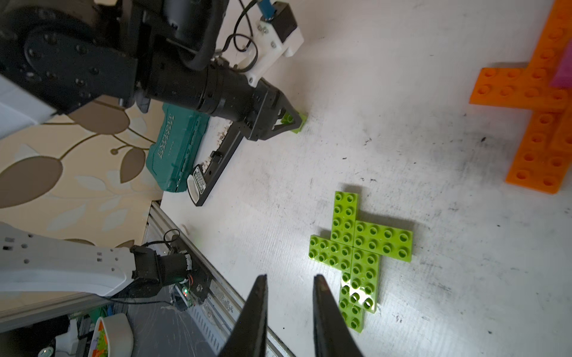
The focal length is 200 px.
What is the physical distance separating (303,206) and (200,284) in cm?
31.6

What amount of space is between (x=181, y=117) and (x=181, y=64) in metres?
0.372

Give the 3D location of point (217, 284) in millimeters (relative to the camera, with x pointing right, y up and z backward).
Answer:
(-158, -220, -428)

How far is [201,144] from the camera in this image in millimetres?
537

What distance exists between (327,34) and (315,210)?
0.270 meters

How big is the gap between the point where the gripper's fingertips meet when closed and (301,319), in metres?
0.258

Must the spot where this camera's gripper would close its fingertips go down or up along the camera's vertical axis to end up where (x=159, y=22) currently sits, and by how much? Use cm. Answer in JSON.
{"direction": "up", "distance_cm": 16.7}

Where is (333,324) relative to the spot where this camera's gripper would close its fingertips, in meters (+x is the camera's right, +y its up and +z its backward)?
(0.014, 0.003, 0.027)

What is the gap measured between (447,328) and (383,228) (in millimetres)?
107

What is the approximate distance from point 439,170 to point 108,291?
1.794 ft

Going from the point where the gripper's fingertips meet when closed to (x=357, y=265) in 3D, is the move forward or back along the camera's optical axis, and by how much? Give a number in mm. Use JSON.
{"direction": "forward", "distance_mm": 152}

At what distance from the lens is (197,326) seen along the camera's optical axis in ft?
1.486

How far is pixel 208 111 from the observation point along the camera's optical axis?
0.793 feet

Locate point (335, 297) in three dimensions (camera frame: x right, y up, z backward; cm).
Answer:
(6.1, -15.9, -27.7)

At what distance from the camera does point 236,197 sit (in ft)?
1.376

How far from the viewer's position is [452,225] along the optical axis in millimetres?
212

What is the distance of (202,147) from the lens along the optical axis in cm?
52.8

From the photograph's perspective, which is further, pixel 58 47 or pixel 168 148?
pixel 168 148

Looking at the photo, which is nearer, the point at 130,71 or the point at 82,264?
the point at 130,71

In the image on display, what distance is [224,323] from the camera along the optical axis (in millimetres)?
402

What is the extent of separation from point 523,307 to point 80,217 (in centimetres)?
94.2

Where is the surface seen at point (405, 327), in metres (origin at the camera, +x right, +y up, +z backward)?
(0.130, -0.162, -0.226)

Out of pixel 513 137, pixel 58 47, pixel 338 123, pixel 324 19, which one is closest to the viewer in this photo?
pixel 58 47

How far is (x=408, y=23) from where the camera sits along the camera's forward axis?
0.856 ft

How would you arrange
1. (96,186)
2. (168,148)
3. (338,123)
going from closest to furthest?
(338,123) → (168,148) → (96,186)

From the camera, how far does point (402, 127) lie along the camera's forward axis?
0.251 meters

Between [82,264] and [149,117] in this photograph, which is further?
[149,117]
